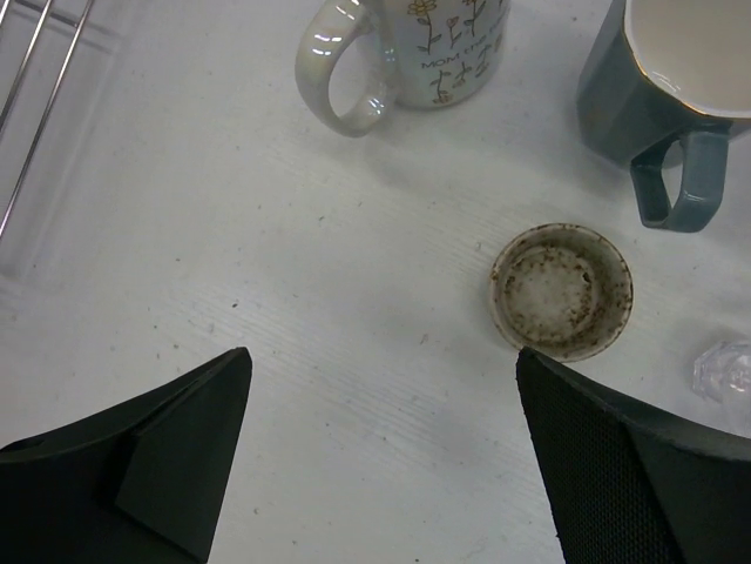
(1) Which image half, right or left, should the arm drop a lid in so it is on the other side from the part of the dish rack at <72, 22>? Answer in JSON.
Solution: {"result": "right"}
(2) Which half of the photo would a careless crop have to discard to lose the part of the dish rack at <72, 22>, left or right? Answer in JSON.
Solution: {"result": "left"}
